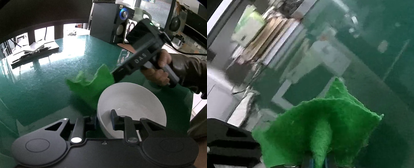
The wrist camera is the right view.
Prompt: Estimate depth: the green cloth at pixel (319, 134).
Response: 13.4 centimetres

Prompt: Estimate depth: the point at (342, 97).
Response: 16.1 centimetres

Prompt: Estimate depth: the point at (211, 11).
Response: 98.5 centimetres

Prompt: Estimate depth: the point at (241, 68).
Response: 114.1 centimetres

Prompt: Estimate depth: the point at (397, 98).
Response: 17.9 centimetres

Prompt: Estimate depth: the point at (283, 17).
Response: 65.6 centimetres

